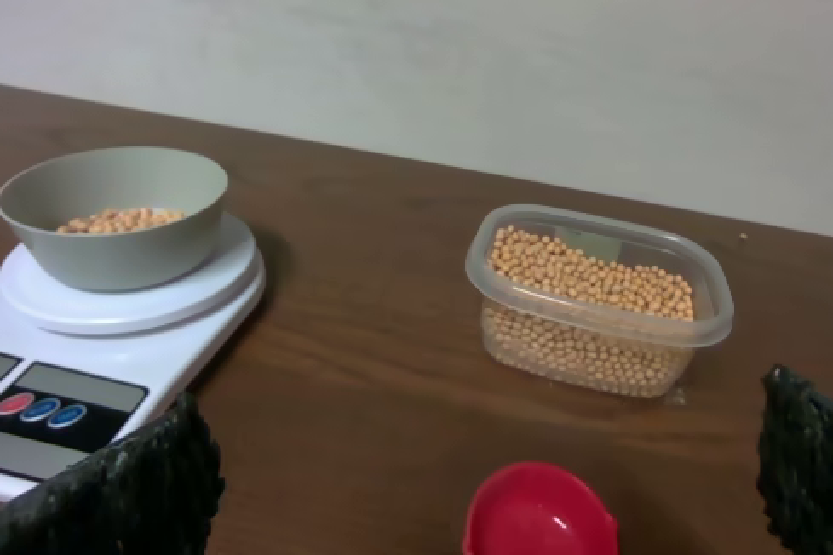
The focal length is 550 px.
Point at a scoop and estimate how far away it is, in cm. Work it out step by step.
Pixel: (539, 514)
Edges: (471, 508), (603, 508)
Apparent size = 603 - 471 = 132 px
Physical size: about 5.8 cm
Distance = focal length * physical size / apparent size = 550 * 5.8 / 132 = 24.2 cm
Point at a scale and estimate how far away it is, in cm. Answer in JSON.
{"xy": [65, 361], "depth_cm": 28.8}
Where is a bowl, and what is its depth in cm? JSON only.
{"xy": [126, 177], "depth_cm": 37.1}
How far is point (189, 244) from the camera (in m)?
0.320
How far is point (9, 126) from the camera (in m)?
0.577
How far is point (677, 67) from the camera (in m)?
0.542
